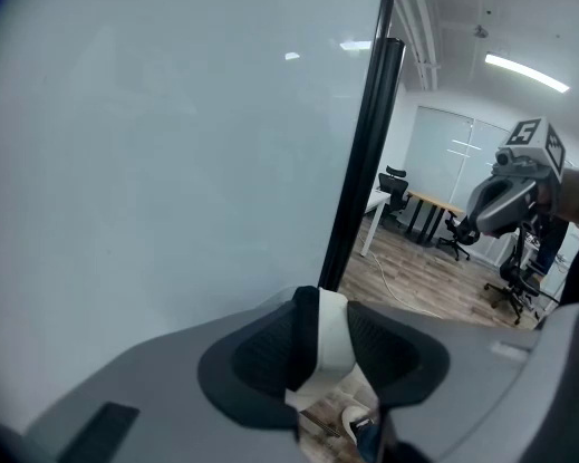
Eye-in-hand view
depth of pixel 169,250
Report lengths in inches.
2.2

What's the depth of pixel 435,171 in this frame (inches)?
89.8

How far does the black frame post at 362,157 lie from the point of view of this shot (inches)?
4.8

